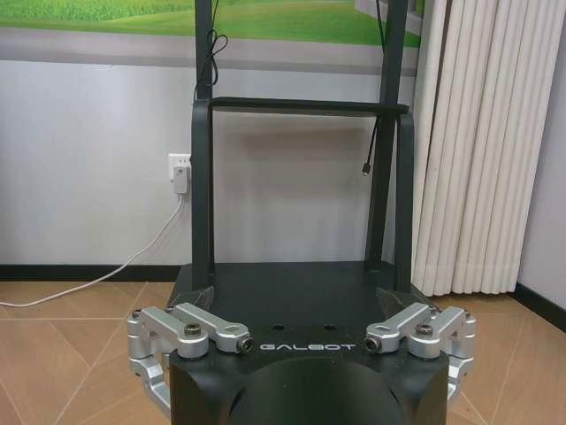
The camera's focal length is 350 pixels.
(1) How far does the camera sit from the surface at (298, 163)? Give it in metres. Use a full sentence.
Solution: Relative to the camera, the surface at (298, 163) sits at a depth of 1.111 m.
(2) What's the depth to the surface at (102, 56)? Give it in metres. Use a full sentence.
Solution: From the viewpoint of this photo, the surface at (102, 56) is 0.988 m away.
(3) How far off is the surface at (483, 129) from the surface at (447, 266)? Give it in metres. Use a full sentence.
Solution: As the crow flies, the surface at (447, 266) to the surface at (483, 129) is 0.420 m.
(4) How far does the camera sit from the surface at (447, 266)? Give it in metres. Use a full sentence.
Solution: The distance between the lens and the surface at (447, 266) is 1.072 m.
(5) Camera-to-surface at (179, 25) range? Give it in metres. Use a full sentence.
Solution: The surface at (179, 25) appears at a camera distance of 0.983 m.
